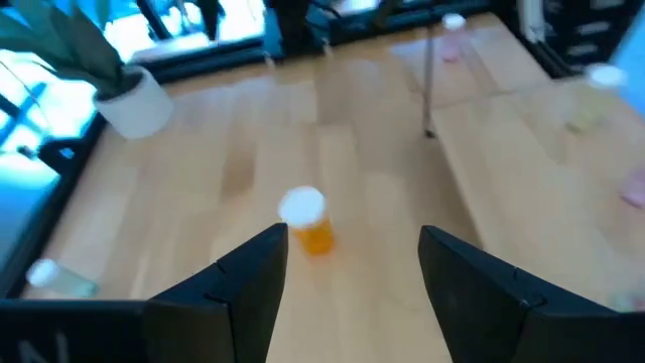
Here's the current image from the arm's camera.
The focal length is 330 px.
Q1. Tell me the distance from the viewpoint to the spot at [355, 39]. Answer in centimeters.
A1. 59.8 centimeters

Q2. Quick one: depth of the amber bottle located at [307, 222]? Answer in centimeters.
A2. 29.9 centimeters

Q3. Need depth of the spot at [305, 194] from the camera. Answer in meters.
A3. 0.319 meters

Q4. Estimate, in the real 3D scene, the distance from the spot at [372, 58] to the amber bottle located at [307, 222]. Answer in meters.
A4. 0.369 meters

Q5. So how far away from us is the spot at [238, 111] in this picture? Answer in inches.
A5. 21.1 inches

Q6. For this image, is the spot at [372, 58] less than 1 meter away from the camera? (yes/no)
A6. yes

